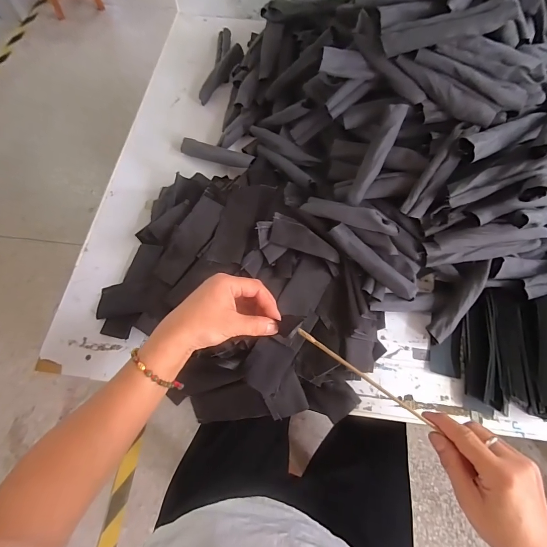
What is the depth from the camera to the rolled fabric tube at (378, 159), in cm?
48.0
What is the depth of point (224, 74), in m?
0.672
